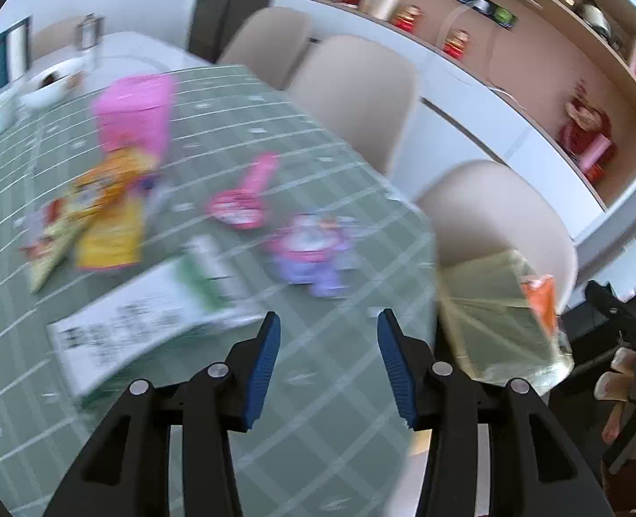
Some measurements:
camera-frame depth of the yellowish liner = 27.1 centimetres.
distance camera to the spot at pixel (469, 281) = 32.7 centimetres.
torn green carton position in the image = No torn green carton visible.
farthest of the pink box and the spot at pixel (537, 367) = The spot at pixel (537, 367).
